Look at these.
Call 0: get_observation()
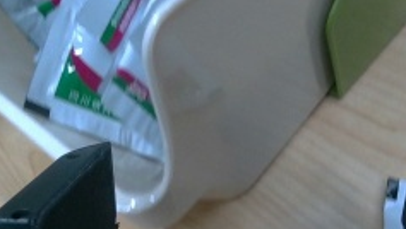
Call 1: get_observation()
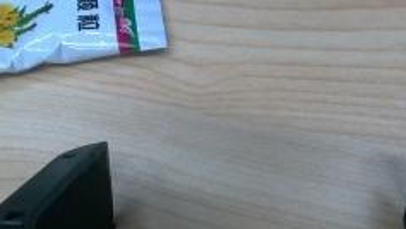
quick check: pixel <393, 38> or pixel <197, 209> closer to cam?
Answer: Pixel <197, 209>
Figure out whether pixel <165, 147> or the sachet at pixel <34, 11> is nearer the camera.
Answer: Pixel <165, 147>
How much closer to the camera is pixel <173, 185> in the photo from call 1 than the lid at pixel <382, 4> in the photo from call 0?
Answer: 0.073 m
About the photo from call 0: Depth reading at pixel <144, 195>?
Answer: 0.114 m
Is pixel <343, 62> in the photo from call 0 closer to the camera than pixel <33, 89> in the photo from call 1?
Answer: No
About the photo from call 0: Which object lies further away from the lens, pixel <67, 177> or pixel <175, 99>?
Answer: Pixel <175, 99>
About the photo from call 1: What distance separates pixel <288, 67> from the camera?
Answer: 0.127 m
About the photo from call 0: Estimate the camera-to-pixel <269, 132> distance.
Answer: 0.161 m
